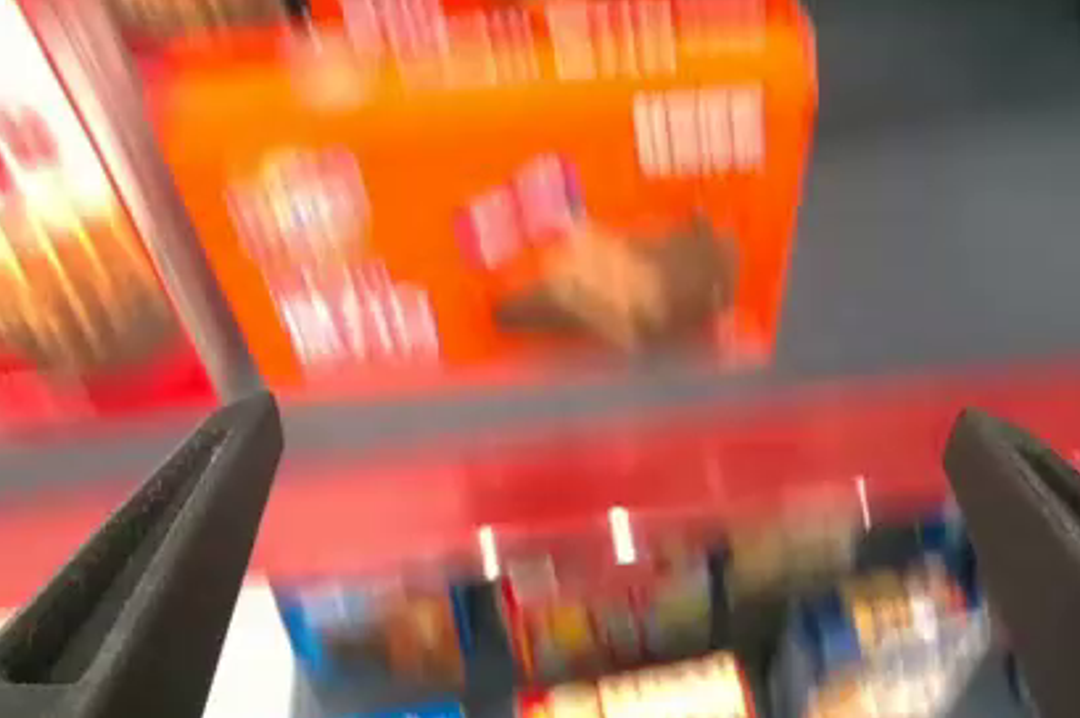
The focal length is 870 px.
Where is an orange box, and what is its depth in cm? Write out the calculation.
Position in the image: (495, 183)
Edges: (195, 217), (803, 166)
Size in the image = √((803 − 195)² + (217 − 166)²) = 610 px
Actual size ≈ 15.6 cm
Distance from the camera = focal length × actual size ÷ size in the image = 870 × 15.6 ÷ 610 = 22.2 cm
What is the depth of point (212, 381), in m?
0.262
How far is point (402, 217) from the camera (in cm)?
22.3
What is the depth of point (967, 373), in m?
0.242
